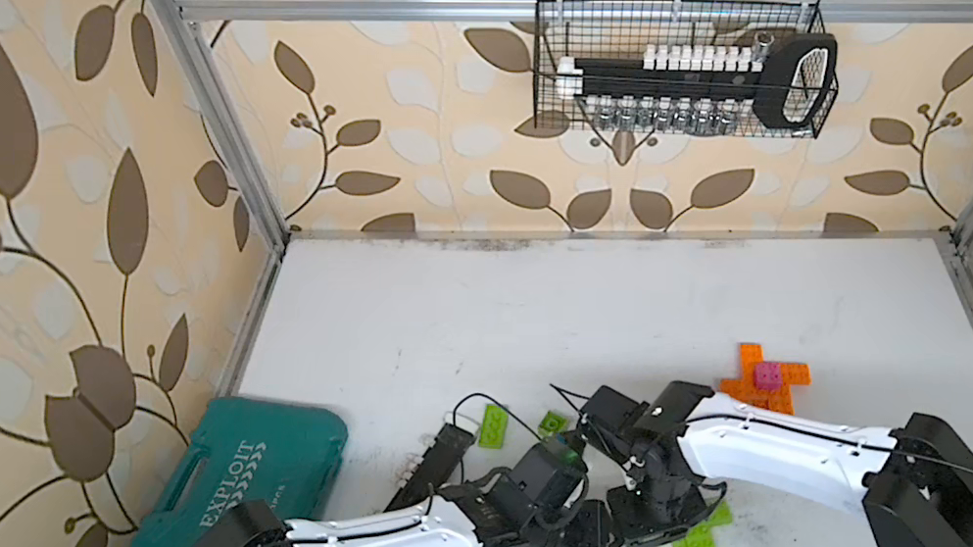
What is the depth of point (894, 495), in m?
0.48
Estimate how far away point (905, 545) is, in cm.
48.5
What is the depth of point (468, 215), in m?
1.24
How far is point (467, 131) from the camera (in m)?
1.10
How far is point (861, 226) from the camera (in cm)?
124.8
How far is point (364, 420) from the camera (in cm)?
101.0
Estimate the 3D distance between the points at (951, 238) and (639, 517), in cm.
82.2
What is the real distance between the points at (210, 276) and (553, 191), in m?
0.54
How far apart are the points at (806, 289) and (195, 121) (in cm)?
95.3
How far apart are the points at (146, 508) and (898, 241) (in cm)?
118.1
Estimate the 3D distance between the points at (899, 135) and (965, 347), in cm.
33.7
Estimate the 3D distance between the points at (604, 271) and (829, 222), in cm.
40.0
